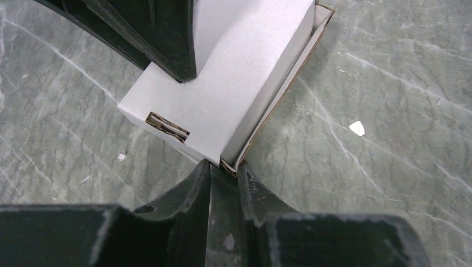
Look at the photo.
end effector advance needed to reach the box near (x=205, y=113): 1.7 centimeters
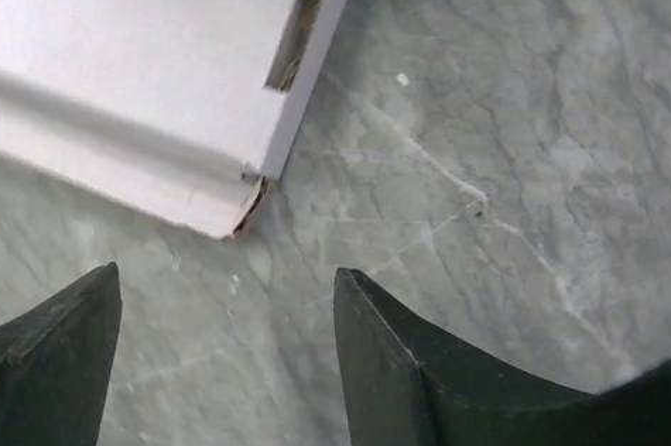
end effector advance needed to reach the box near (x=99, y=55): 7.3 centimeters
